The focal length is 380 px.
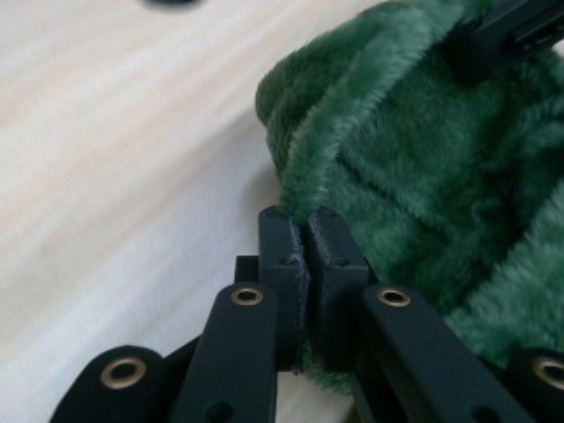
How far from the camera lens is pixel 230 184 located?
0.554ft

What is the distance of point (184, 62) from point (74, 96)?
0.193 feet

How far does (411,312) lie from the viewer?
6.8 cm

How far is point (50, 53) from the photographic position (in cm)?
19.5

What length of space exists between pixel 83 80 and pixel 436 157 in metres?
0.171

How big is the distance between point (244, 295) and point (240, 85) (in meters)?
0.155

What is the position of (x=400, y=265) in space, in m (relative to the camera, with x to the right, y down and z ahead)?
(0.044, 0.020, 0.146)

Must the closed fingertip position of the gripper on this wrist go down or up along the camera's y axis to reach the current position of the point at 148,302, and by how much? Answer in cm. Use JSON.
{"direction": "down", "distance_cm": 2.6}

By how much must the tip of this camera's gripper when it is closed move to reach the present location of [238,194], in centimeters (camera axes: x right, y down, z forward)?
(-2.3, -1.5, 5.3)

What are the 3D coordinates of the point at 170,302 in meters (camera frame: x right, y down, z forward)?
(-0.041, 0.033, 0.139)

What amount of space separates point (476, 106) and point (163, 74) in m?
0.149

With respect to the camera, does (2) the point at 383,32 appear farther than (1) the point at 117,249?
No

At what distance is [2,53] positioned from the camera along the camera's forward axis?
7.50 inches

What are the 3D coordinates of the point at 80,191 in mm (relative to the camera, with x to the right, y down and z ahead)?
(-85, -9, 157)

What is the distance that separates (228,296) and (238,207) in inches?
3.77

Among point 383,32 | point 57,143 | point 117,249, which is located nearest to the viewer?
point 383,32

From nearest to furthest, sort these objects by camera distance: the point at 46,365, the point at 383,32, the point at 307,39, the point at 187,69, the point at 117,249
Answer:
the point at 383,32 → the point at 46,365 → the point at 117,249 → the point at 187,69 → the point at 307,39

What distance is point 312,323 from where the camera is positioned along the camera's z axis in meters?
0.083

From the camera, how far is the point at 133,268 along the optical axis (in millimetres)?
143

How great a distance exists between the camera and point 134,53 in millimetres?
203

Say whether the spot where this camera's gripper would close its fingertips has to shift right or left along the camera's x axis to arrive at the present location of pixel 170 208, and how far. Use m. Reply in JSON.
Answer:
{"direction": "left", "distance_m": 0.051}

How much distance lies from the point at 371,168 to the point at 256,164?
53 mm

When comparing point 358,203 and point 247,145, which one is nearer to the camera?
point 358,203

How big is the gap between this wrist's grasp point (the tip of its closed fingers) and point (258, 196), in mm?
58

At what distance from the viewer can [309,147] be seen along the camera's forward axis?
92 mm

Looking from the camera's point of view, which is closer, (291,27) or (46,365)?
(46,365)

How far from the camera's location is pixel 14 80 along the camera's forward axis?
18.3cm
